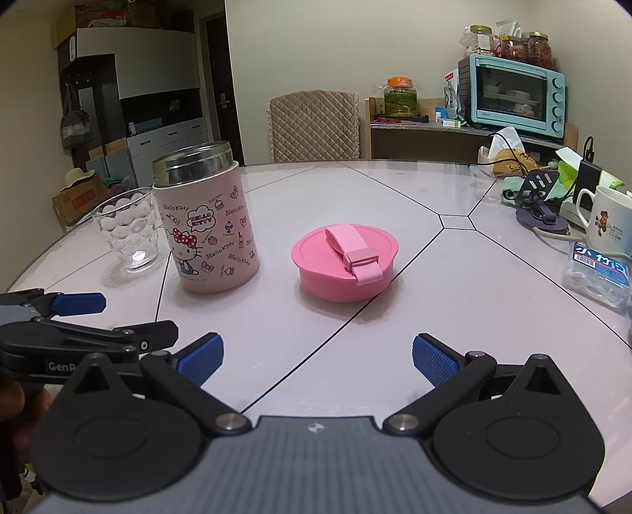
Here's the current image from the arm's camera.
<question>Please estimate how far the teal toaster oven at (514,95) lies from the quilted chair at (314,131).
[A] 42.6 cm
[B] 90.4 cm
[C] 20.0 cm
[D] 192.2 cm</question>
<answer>[B]</answer>
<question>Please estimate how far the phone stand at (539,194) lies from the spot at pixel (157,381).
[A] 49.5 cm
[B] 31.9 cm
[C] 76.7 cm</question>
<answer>[A]</answer>
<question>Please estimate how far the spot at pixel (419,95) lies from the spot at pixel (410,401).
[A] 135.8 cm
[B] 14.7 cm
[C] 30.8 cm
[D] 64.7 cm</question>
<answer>[A]</answer>
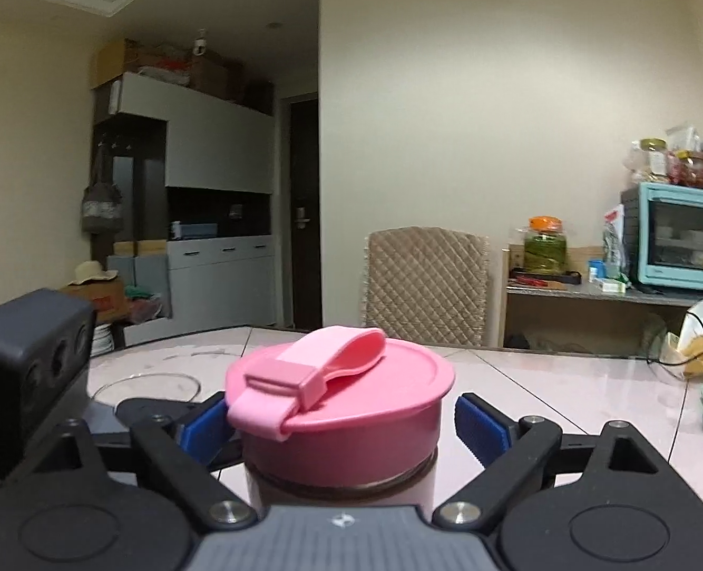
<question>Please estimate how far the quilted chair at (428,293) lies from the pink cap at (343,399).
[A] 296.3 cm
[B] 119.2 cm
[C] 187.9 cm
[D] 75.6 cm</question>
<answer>[B]</answer>
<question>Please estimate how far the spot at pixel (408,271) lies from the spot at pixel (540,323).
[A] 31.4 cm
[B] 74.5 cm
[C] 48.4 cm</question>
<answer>[C]</answer>
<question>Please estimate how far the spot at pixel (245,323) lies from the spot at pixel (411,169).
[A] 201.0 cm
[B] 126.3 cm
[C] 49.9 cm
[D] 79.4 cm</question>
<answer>[A]</answer>
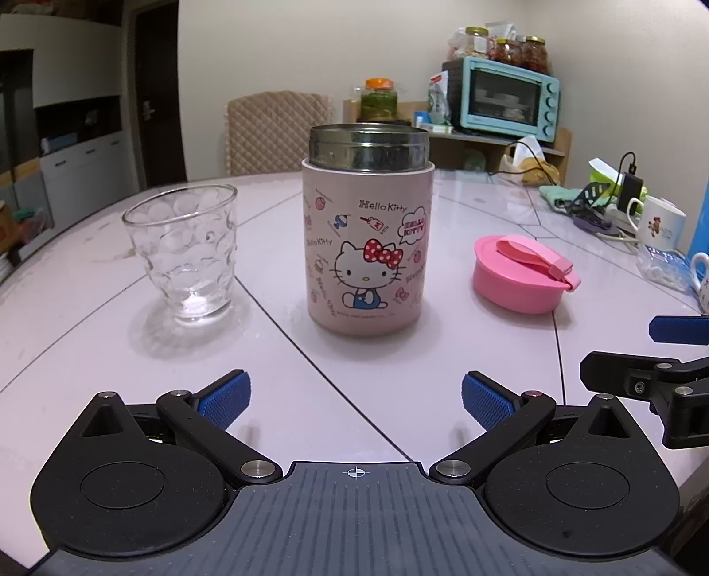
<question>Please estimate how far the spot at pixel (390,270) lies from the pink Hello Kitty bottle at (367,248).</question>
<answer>2.1 cm</answer>
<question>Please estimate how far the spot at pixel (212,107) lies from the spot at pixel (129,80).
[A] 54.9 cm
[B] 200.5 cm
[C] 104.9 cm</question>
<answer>[B]</answer>
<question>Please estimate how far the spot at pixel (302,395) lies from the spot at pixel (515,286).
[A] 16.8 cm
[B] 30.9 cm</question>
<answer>[A]</answer>
